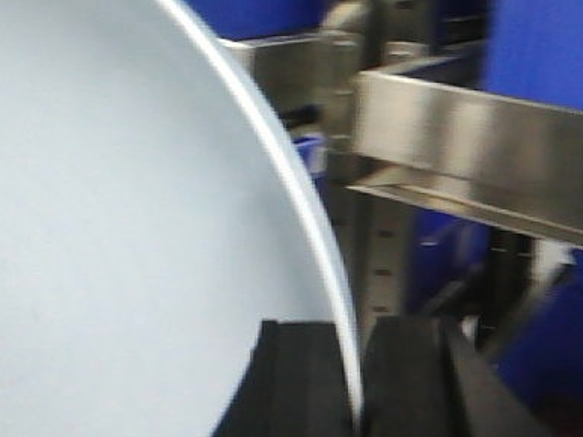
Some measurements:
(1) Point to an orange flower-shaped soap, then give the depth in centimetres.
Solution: I can't find the orange flower-shaped soap in this picture.
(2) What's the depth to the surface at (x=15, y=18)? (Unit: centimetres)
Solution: About 13.4 centimetres from the camera.
